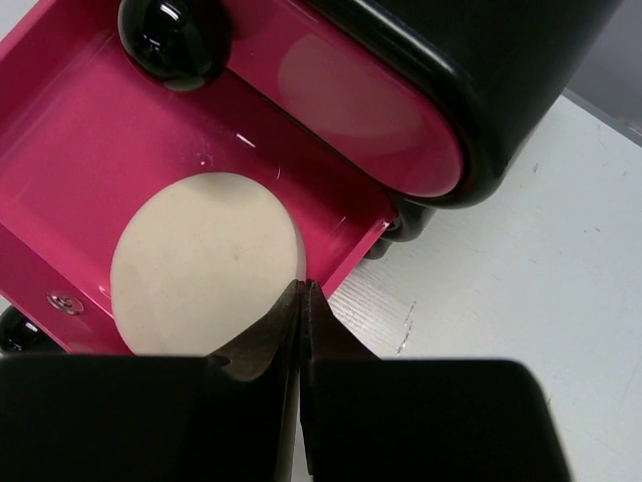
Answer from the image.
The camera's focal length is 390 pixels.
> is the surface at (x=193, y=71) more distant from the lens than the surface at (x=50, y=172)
No.
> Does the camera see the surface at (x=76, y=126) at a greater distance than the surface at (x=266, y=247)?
Yes.
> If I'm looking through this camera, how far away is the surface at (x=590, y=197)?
11.4 inches.
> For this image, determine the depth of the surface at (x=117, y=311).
6.5 inches.
